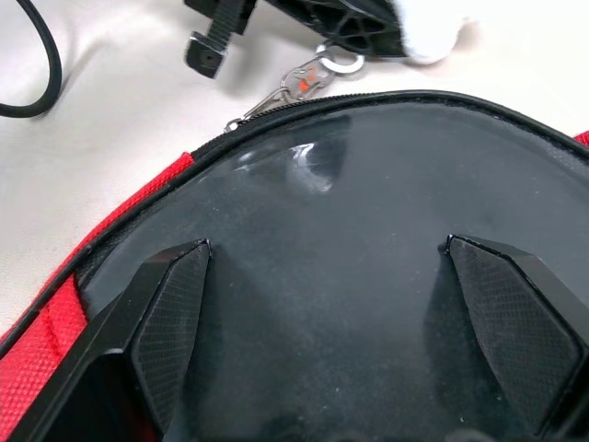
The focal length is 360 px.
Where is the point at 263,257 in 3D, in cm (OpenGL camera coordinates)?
(-0.8, -1.1, -10.5)

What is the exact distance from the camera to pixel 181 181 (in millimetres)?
111

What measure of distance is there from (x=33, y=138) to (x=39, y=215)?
4.1 centimetres

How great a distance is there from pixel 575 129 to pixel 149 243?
0.166 meters

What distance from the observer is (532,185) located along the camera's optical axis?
116mm

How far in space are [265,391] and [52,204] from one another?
4.03 inches

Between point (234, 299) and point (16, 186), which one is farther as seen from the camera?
point (16, 186)

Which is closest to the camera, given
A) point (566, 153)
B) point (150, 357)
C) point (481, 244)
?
point (150, 357)

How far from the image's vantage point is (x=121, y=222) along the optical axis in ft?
0.341

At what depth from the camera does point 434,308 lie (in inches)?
3.84

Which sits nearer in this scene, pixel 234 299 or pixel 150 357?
pixel 150 357

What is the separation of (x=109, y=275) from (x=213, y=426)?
4.8 centimetres

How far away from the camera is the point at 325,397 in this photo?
88 mm

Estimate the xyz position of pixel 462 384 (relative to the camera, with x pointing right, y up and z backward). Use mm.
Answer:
(42, -40, -88)

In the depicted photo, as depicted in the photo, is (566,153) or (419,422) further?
(566,153)

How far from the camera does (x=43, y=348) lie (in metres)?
0.088

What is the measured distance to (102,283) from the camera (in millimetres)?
97

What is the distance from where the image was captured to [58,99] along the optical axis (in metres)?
0.159

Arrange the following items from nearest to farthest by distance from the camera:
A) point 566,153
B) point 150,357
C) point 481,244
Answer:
point 150,357, point 481,244, point 566,153

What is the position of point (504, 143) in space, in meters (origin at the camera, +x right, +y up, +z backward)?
(0.073, 0.026, -0.122)

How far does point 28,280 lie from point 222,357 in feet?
0.243

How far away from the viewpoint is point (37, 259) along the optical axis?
0.120m

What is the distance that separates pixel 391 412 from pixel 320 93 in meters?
0.116
